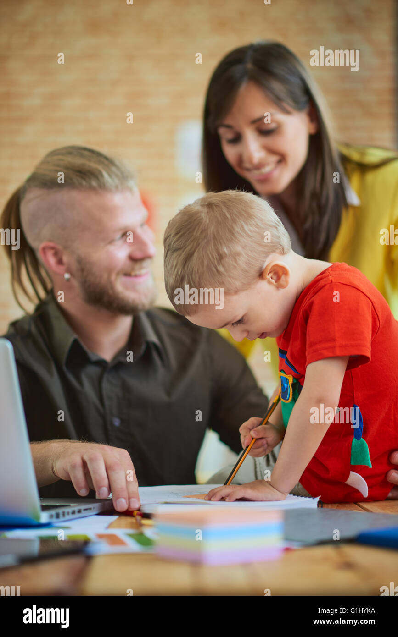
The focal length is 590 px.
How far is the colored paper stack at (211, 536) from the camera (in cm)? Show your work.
Edges: (154, 536), (283, 536)
Actual size ≈ 11.6 cm
Size in pixels = 283 − 154 = 129 px
Depth = focal length × actual size / size in pixels = 590 × 11.6 / 129 = 53.1 cm
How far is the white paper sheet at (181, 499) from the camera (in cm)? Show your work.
Edges: (141, 503), (318, 498)
Actual size ≈ 26.7 cm
Size in pixels = √((318 − 141)² + (503 − 498)²) = 177 px
Depth = focal length × actual size / size in pixels = 590 × 26.7 / 177 = 89.0 cm
